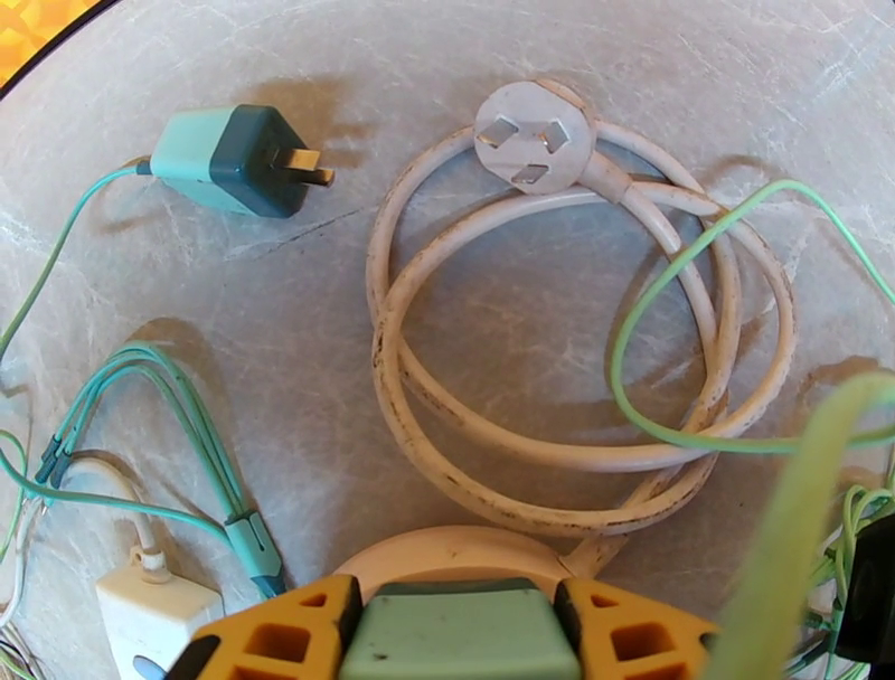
Relative to the gripper, how far over to the left or right is the loose teal plug at pixel 229,160? Use a full sentence. Answer: To line the gripper up with the loose teal plug at pixel 229,160, it needs to move 6.5cm left.
What lateral correction lines the TCP up with the white charger at pixel 152,604? Use a full sentence. Answer: The side offset from the fingertips to the white charger at pixel 152,604 works out to 10.8cm left.
vertical offset of the white charger at pixel 152,604 from the tool axis in the gripper frame? Use a full sentence. Answer: On the wrist cam picture, the white charger at pixel 152,604 is away from where the fingers aim, vertically, by 4.9cm down.
